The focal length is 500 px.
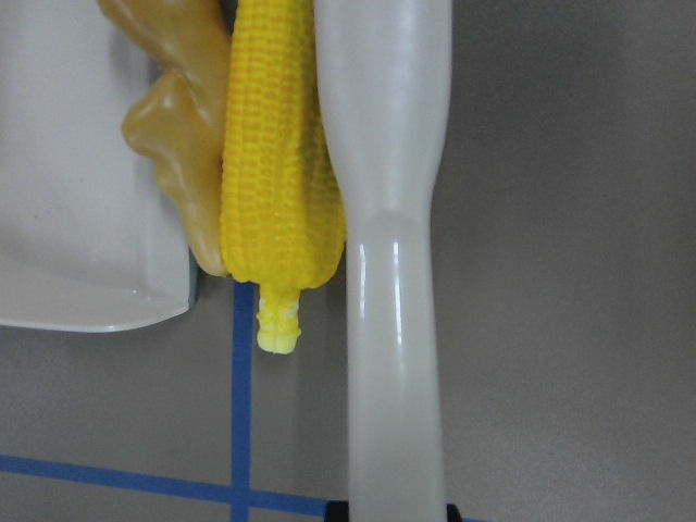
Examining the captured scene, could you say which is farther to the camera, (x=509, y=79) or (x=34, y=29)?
(x=34, y=29)

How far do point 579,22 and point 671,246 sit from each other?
0.101 meters

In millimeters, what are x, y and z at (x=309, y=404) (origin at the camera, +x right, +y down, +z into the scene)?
(-20, 71, 248)

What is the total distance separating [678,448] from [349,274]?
0.631 ft

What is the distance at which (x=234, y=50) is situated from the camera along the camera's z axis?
0.185 meters

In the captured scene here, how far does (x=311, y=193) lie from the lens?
0.187 meters

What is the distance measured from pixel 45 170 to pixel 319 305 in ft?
0.481

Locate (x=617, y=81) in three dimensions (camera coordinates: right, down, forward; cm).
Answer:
(10.9, -7.3, 20.4)

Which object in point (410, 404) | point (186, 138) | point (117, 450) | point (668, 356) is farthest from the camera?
point (117, 450)

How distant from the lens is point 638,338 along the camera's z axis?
0.222m

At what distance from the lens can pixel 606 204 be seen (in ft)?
0.700

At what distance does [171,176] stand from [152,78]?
57 millimetres

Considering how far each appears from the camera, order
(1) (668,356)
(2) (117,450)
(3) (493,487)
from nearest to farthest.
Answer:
(1) (668,356)
(3) (493,487)
(2) (117,450)

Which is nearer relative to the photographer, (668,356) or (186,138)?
(186,138)

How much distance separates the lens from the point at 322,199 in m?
0.189

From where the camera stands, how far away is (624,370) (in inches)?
8.88

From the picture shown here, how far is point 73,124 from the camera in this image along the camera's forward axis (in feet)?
0.771

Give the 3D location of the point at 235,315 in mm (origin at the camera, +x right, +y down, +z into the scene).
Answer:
(-55, 27, 244)

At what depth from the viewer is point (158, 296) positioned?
0.783ft

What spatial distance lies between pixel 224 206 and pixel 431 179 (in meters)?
0.085

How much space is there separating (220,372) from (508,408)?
0.140 metres

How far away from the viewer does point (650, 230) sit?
21.3 cm
